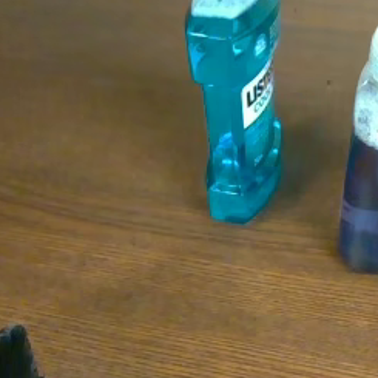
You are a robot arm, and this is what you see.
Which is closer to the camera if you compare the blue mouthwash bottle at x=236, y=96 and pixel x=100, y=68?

the blue mouthwash bottle at x=236, y=96

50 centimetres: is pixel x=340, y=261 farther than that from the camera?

nope

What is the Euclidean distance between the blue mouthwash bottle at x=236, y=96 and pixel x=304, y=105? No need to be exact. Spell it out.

fifteen centimetres

